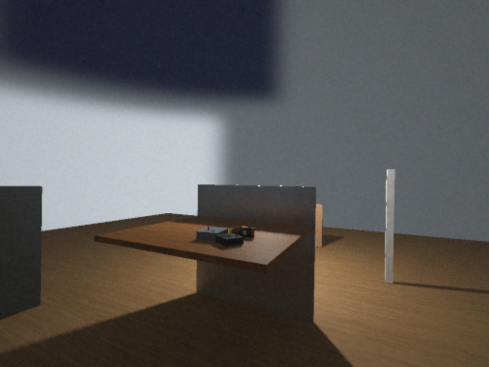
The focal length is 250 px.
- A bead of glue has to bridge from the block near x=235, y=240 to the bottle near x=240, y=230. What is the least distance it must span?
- 0.051m
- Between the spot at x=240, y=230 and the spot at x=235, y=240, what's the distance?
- 0.156m
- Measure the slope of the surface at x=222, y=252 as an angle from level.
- 2 deg
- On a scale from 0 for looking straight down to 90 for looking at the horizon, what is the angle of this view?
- 90 deg
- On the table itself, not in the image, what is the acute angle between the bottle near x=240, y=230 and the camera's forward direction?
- 85 deg
